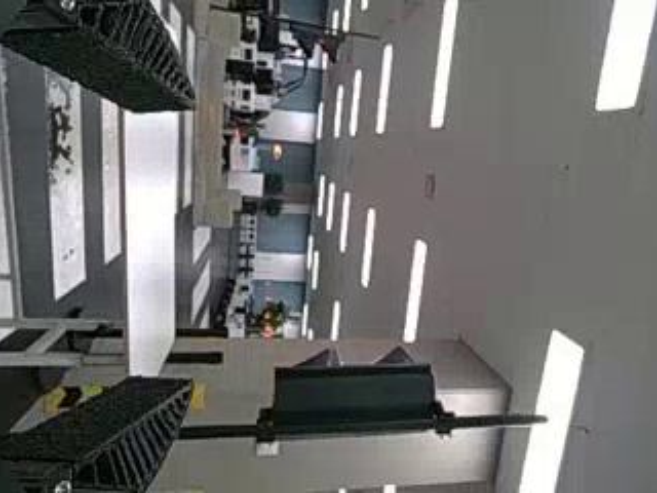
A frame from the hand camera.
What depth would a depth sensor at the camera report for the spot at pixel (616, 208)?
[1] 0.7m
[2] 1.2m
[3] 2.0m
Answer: 3
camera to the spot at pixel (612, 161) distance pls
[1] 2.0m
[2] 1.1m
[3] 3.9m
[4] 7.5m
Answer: 1
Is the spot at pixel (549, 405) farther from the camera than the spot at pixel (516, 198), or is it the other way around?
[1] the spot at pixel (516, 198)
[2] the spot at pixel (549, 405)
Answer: 1
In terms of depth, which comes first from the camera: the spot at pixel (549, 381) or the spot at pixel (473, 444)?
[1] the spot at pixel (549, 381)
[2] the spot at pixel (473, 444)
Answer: 1
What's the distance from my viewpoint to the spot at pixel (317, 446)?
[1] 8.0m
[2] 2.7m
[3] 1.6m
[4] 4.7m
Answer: 2
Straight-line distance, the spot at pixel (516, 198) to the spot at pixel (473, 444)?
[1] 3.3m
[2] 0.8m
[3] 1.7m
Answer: 3
